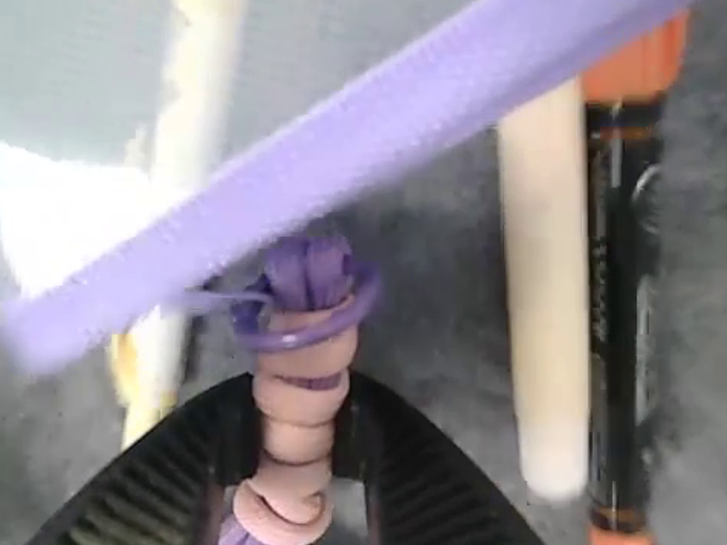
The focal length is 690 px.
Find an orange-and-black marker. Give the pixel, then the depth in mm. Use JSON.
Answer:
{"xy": [626, 301], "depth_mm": 113}

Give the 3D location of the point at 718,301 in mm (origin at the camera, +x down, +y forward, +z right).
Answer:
(5, 124, 63)

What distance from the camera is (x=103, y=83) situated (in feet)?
0.381

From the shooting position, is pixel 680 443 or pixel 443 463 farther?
pixel 680 443

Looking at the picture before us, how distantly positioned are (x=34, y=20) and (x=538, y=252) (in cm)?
9.2

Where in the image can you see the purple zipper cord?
[298,325]

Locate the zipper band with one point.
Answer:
[454, 118]

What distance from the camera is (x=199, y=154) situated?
11.6cm

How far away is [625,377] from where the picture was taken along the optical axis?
4.57 inches

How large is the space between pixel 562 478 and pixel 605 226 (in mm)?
44

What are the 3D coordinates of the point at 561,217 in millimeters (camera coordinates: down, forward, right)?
(-9, 110, 31)

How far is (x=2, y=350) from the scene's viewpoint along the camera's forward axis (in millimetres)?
129

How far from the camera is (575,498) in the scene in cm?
13.2

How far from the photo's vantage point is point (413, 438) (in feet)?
0.360

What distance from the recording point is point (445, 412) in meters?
0.131

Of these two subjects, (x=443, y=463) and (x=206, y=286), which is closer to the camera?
(x=443, y=463)

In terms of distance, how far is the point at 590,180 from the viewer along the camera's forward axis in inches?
4.37

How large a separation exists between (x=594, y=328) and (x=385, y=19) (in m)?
0.062

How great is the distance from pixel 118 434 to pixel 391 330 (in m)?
0.057
